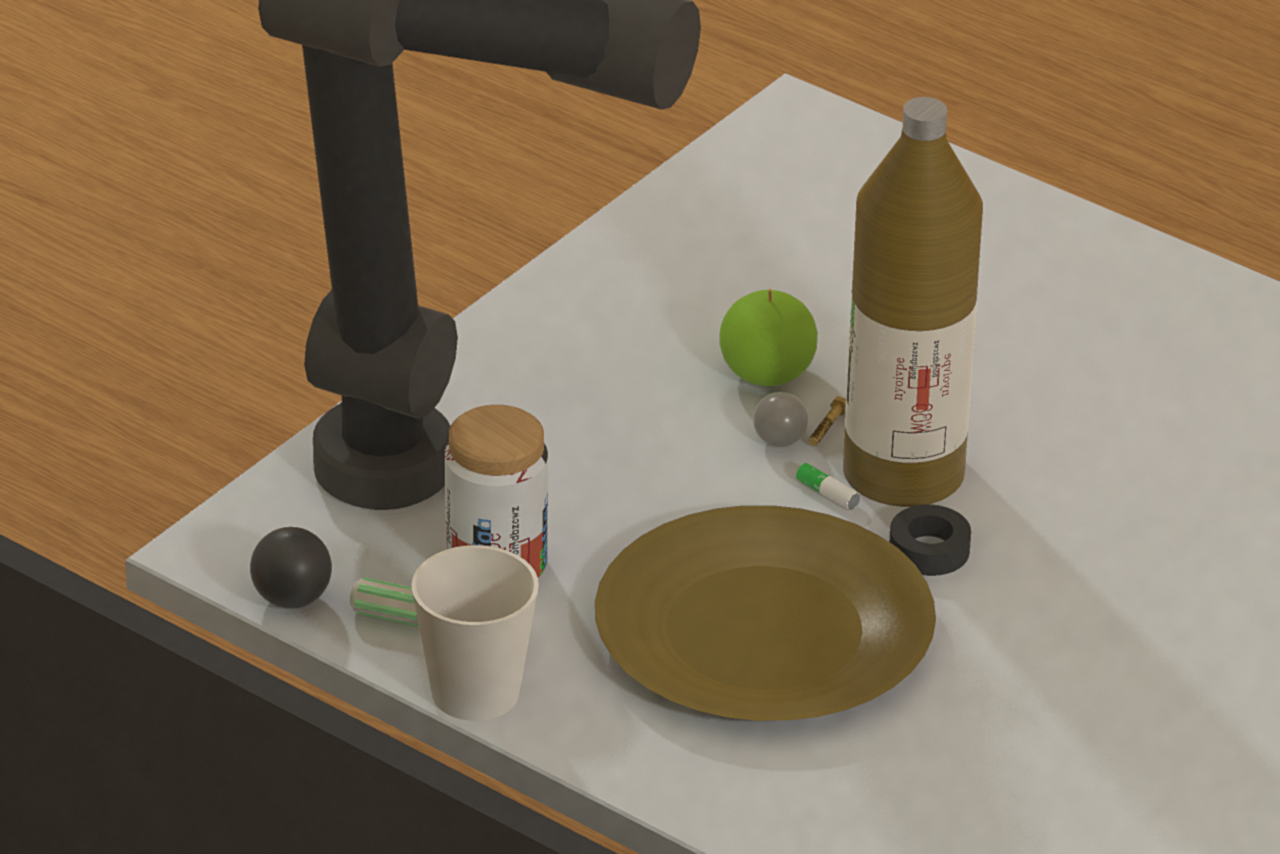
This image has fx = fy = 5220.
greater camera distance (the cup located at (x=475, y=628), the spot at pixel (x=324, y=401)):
The spot at pixel (x=324, y=401)
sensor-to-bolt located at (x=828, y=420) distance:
3.79 meters
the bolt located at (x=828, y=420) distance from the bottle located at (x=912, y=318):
0.19 meters
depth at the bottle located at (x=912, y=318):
3.62 meters
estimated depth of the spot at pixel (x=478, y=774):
4.52 meters
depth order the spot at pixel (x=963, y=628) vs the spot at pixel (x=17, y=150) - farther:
The spot at pixel (x=17, y=150)
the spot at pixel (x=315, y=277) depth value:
5.11 meters
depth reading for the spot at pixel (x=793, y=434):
3.75 meters
